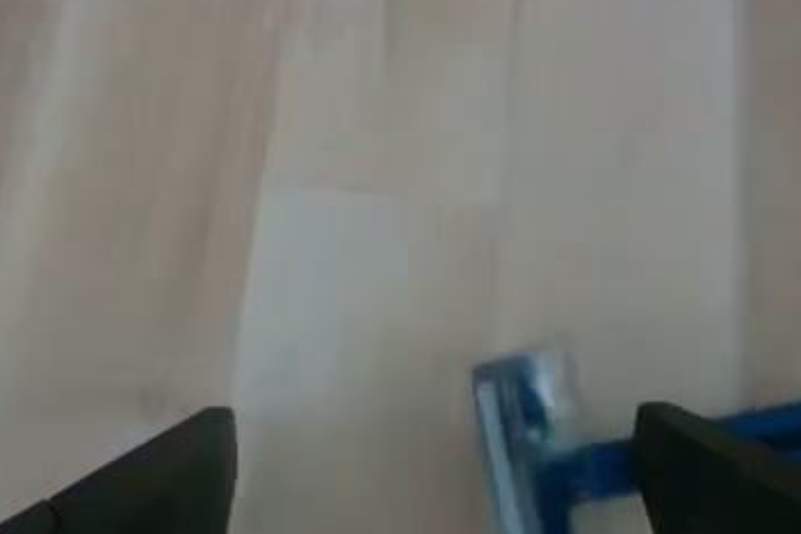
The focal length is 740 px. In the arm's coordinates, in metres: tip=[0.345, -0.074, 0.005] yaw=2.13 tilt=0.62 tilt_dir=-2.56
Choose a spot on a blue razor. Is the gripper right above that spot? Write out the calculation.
Blue razor: at (530, 491)
Spot straight below the gripper: (438, 433)
Offset right in the image ≈ 0.015 m
Offset up in the image ≈ -0.010 m
Image right, in the arm's axes = (cos(yaw), sin(yaw)) = (cos(2.13), sin(2.13)) = (-0.531, 0.848)
Image up, in the arm's axes = (-sin(yaw), cos(yaw)) = (-0.848, -0.531)
Move = offset right × image right + offset up × image up = 0.015 × (-0.531, 0.848) + (-0.010) × (-0.848, -0.531) = (0.001, 0.018) m
New position = tip + move = (0.345, -0.074) + (0.001, 0.018) = (0.346, -0.056) m
Distance to move = √(0.001² + 0.018²) = 0.018 m
Lined up (within 0.02 m)? 0.018 < 0.02, so yes
